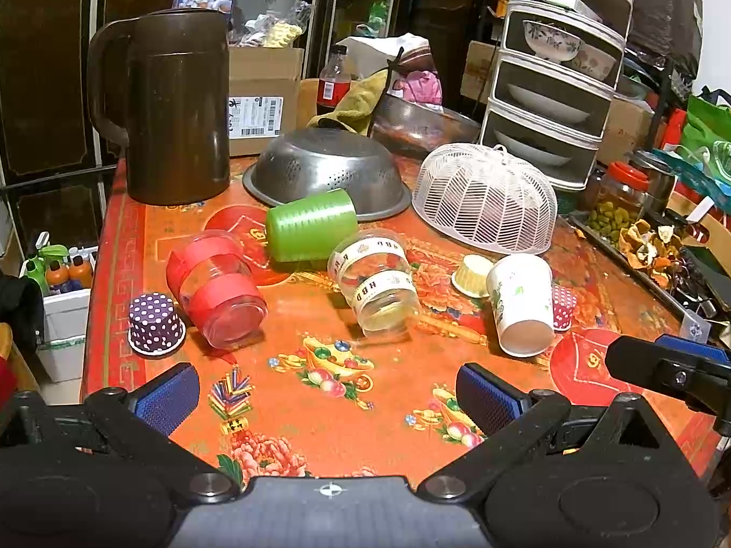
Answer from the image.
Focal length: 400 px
If the photo were cut vertically halfway between the white paper cup at (x=521, y=278) and the green cup at (x=304, y=230), would the green cup at (x=304, y=230) be on the right or left piece?
Options: left | right
left
Which way would a fan aimed from the white paper cup at (x=521, y=278) at the green cup at (x=304, y=230) push the air, left or right as seen by the camera?
Options: left | right
left
